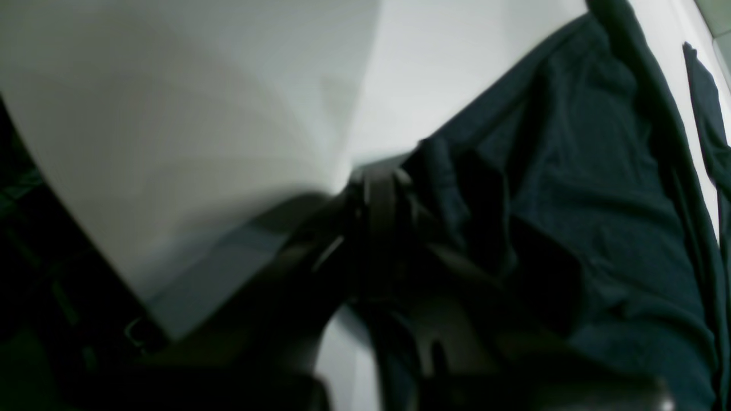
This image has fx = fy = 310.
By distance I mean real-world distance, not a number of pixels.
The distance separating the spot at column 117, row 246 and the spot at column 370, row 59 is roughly 0.127 meters.
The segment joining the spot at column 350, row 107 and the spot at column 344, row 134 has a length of 0.014 meters.
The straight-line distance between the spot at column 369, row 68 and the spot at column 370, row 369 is 0.132 meters.
